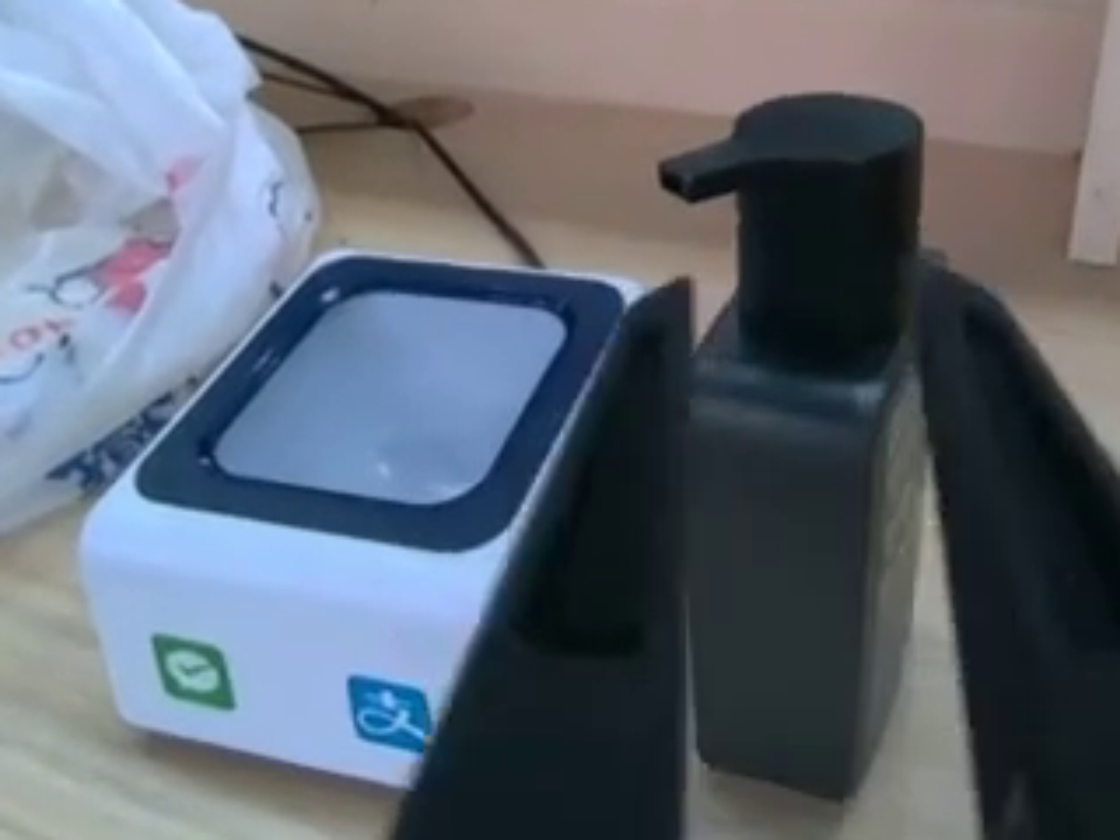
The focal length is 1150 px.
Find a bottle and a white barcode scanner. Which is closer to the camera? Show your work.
Bottle: at (806, 467), depth: about 18.3 cm
White barcode scanner: at (299, 533), depth: about 22.2 cm
Comparison: 18.3 < 22.2
Answer: bottle
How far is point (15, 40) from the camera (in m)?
0.448
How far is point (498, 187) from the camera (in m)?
0.505
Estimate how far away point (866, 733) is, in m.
0.219
